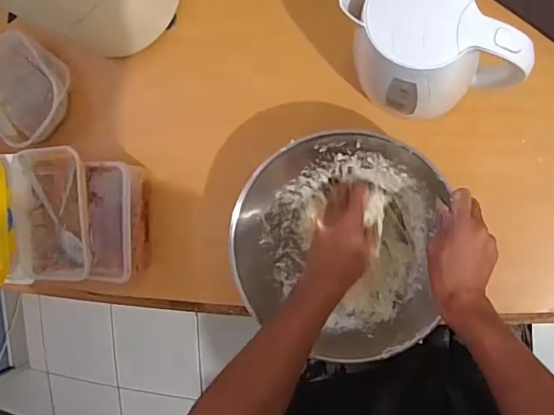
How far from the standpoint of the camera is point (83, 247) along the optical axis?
632mm

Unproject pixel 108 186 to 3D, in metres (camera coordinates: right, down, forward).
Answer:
(-0.220, -0.027, 0.660)

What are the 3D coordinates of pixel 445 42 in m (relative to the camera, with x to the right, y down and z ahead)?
(0.149, -0.148, 0.432)

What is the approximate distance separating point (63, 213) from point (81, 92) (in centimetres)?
20.5

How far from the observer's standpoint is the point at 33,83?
71.0 cm

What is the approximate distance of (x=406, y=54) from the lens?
44.4 cm

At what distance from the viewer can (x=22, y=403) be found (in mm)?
1692

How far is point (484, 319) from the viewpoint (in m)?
0.45

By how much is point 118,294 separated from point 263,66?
37.6cm

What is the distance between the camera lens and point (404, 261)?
654 millimetres

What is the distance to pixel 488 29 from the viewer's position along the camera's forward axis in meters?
0.42

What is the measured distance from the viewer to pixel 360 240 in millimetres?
584

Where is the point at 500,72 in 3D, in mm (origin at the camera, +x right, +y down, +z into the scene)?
(282, -171, 602)

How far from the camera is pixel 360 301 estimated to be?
2.157 feet

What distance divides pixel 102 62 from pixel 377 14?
45.6cm
